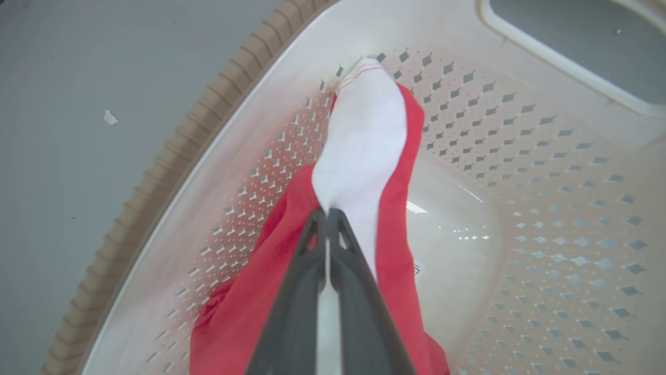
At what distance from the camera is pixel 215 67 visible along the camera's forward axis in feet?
0.927

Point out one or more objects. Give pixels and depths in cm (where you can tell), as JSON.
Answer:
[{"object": "red shorts", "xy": [395, 219]}, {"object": "perforated wall", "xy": [520, 157], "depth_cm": 14.3}]

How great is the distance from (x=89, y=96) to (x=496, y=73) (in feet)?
1.299

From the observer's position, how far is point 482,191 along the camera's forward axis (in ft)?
0.614

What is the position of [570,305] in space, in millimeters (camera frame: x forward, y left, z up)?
(136, -132, -66)

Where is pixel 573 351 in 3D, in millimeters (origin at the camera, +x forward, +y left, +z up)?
(124, -124, -85)

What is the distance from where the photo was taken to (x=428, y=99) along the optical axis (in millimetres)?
144

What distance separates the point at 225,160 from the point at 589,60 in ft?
1.371

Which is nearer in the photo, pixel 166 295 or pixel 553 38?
pixel 166 295

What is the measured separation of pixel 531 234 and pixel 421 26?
154 millimetres

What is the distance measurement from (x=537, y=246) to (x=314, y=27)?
7.44 inches

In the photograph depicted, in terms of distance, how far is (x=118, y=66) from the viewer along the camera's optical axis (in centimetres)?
28.4

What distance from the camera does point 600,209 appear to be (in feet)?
0.414

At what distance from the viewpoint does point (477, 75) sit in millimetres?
117

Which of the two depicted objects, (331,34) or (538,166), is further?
(538,166)

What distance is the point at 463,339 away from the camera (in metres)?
0.194

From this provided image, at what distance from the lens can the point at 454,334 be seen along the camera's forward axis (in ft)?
0.667

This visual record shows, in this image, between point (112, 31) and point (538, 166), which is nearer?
point (538, 166)
